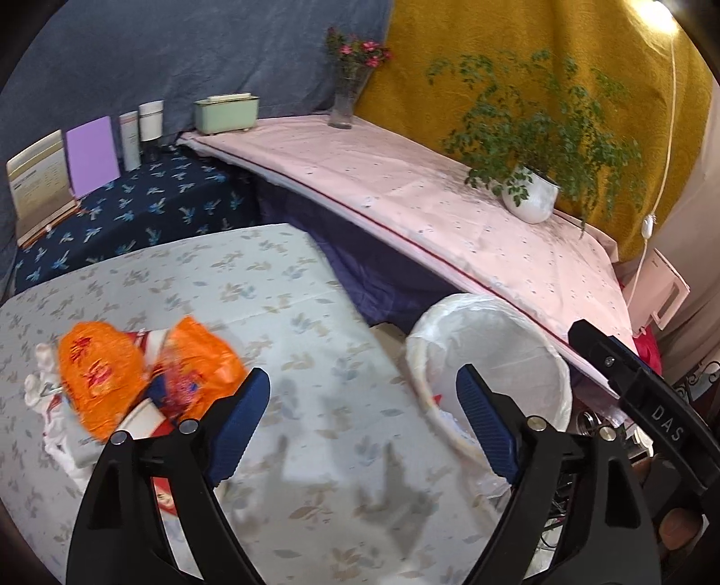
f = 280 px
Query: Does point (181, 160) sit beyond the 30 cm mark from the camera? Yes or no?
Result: Yes.
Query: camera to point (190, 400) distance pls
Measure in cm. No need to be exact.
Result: 19
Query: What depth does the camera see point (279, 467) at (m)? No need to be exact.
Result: 0.19
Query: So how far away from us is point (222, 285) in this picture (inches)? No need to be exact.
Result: 12
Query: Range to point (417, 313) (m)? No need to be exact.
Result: 0.71
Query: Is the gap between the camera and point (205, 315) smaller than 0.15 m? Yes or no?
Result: No.
